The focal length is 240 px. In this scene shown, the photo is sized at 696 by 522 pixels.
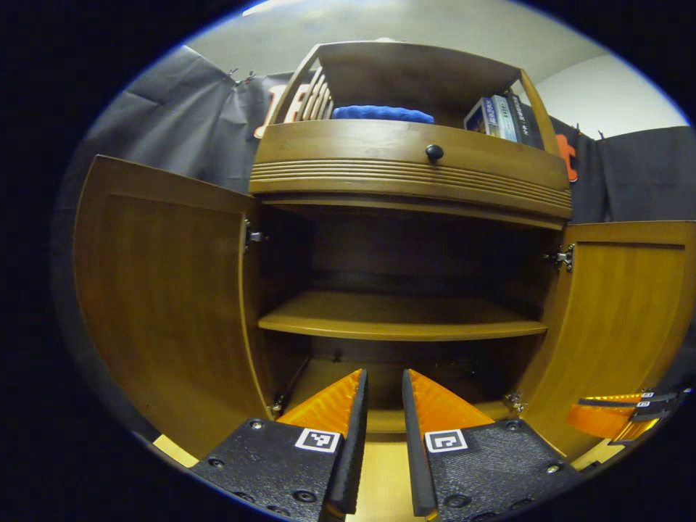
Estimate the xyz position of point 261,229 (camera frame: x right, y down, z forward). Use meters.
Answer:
(-0.149, -0.060, 0.373)

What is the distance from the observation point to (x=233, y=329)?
0.31 m

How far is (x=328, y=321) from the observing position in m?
0.37

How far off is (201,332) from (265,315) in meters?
0.15

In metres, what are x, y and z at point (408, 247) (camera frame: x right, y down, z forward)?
(0.166, -0.043, 0.622)

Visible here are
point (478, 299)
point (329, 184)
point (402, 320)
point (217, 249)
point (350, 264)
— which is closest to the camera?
point (217, 249)

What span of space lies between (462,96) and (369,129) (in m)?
0.50

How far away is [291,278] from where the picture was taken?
53.2cm

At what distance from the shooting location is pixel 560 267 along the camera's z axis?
10.84 inches

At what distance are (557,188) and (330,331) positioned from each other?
0.46m

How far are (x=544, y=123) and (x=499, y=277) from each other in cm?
45.3

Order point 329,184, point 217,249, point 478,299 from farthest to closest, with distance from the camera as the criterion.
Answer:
1. point 478,299
2. point 329,184
3. point 217,249

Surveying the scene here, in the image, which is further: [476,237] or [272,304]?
[476,237]

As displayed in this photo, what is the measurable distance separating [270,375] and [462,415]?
43.5 cm

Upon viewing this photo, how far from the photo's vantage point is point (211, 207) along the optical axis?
0.24m

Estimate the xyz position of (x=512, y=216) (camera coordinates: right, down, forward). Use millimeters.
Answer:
(249, -81, 284)

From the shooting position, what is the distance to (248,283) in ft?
1.13

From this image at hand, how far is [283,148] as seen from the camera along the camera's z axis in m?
0.32

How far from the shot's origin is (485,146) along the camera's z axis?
0.902ft

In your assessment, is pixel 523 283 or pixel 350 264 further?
pixel 350 264

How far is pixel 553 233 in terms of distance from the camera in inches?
11.52

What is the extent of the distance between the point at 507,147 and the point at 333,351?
79.0cm

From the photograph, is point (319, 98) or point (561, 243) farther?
point (319, 98)
